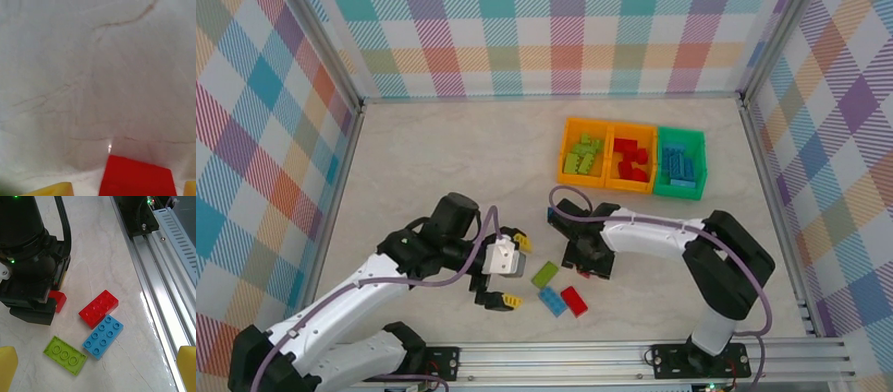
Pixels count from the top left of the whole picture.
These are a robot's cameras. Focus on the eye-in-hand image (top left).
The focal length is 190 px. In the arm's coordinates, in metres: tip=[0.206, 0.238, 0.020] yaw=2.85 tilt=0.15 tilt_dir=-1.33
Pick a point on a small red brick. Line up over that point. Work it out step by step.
Small red brick: at (134, 191)
Going straight down, the gripper lands at: (127, 191)
Offset right in the image: about 0.003 m
Offset up in the image: about 0.010 m
Image right, in the arm's axes = (cos(yaw), sin(yaw)) = (cos(2.85), sin(2.85)) = (-0.958, 0.287)
Image up, in the arm's axes = (-sin(yaw), cos(yaw)) = (-0.287, -0.958)
Move = offset right * image right + offset up * image up = 0.003 * (-0.958, 0.287) + 0.010 * (-0.287, -0.958) = (-0.006, -0.009) m
Goal = tip + move = (0.206, 0.238) + (-0.006, -0.009) = (0.200, 0.229) m
Length of the move = sqrt((-0.006)^2 + (-0.009)^2) = 0.011 m
Lined up before moving (within 0.02 m)? 0.011 < 0.02, so yes
